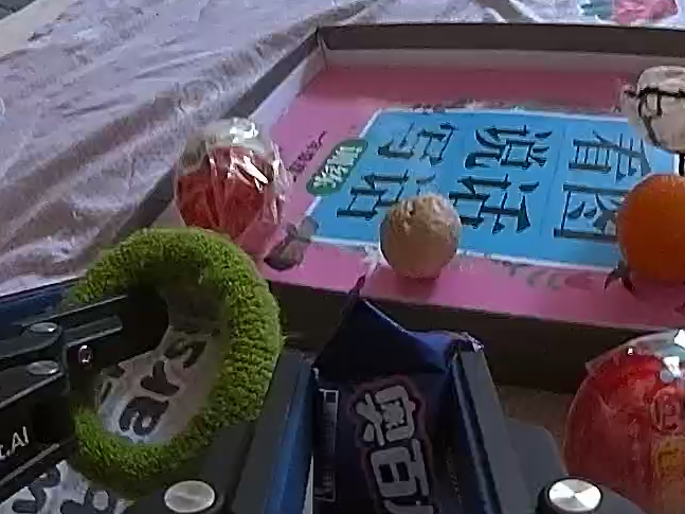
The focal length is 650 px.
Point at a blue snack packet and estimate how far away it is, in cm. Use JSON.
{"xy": [388, 513], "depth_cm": 10.0}
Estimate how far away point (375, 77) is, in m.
0.404
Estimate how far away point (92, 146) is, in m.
0.385
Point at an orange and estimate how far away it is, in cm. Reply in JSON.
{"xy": [669, 226], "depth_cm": 21.3}
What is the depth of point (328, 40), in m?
0.421
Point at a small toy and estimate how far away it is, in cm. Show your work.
Location: (422, 226)
Endpoints: (420, 194), (420, 280)
Span in the image = 280 - 194 = 86 px
Physical span ≈ 3.2 cm
Depth = focal length × physical span / span in the image = 650 × 3.2 / 86 = 24.2 cm
